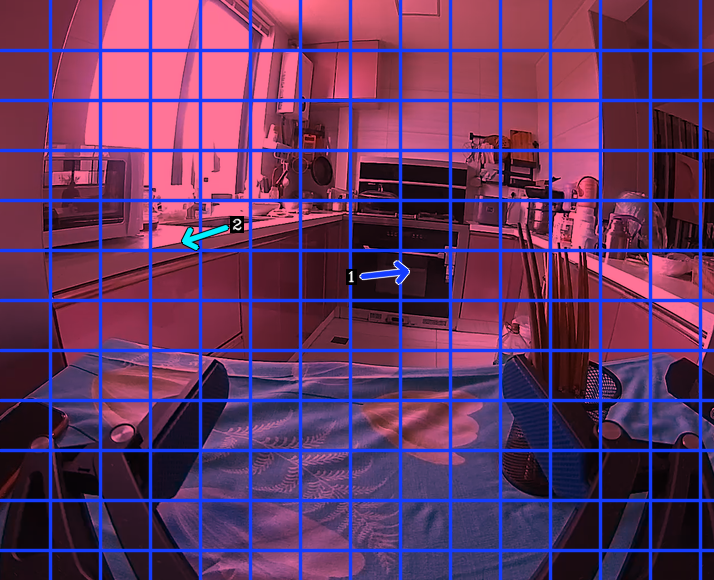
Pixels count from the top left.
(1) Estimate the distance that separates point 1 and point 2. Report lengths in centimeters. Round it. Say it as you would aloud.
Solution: One hundred eighty-four centimetres
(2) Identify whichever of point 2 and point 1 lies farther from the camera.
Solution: Point 1
